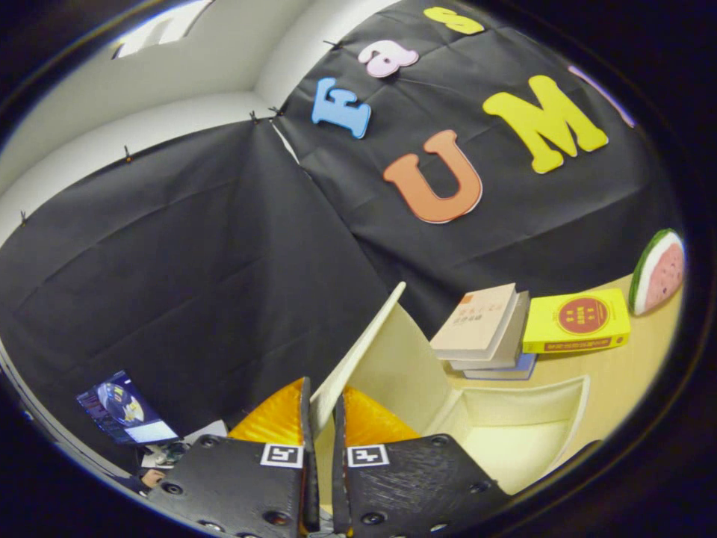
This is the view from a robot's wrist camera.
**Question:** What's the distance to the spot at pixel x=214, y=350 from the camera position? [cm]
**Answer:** Approximately 73.1 centimeters

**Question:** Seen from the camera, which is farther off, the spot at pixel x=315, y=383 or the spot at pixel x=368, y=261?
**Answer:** The spot at pixel x=368, y=261

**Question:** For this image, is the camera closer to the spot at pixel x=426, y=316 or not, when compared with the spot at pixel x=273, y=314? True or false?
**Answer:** False

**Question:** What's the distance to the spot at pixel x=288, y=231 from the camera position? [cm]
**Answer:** Approximately 94.5 centimeters

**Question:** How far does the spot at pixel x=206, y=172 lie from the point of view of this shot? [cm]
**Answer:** Approximately 78.1 centimeters

